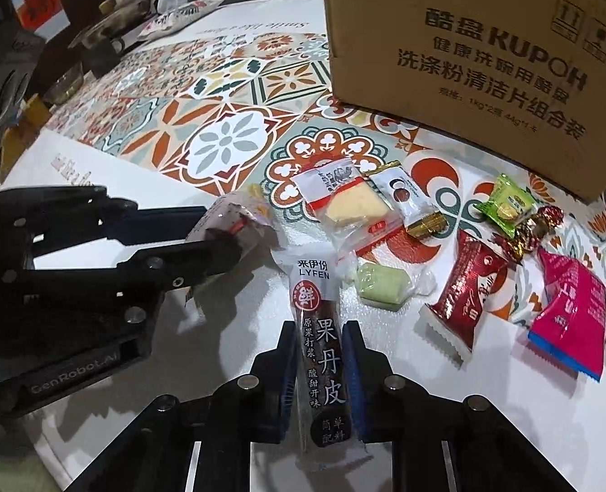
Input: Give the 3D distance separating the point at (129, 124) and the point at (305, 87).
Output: 0.224 meters.
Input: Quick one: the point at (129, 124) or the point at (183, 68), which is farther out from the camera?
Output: The point at (183, 68).
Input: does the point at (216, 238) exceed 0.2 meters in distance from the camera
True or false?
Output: False.
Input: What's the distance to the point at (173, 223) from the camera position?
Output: 0.136 meters.
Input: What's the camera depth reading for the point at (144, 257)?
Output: 0.097 meters.
